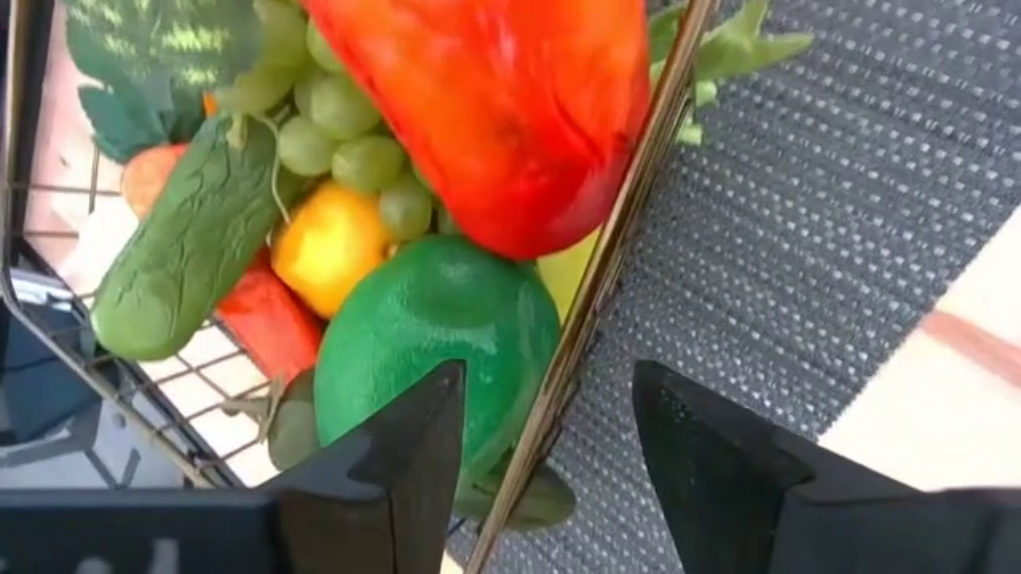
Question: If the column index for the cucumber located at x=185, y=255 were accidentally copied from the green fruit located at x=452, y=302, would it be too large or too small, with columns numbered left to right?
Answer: Too large

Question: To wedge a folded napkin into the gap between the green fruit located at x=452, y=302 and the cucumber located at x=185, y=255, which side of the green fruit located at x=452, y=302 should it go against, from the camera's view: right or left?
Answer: Left

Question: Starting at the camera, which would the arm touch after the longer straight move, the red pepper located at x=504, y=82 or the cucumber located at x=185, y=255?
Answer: The cucumber

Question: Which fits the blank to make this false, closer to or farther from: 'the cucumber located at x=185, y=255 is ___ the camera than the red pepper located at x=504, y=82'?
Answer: Closer to

